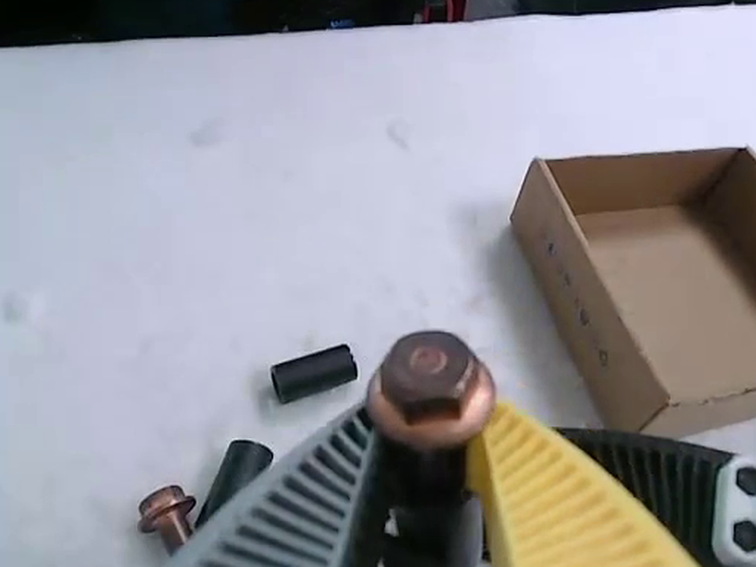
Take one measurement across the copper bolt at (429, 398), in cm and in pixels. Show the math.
Actual size: about 2.0 cm
Endpoints: (400, 442), (466, 344)
Apparent size = sqrt((466 - 400)^2 + (442 - 344)^2) = 118 px
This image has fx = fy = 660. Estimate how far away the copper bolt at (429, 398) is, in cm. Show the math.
Depth = focal length * actual size / apparent size = 660 * 2.0 / 118 = 11.2 cm
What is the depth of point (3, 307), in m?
0.339
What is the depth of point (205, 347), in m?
0.341
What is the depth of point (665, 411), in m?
0.309
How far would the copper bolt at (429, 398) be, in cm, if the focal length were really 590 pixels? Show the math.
Depth = focal length * actual size / apparent size = 590 * 2.0 / 118 = 10.0 cm
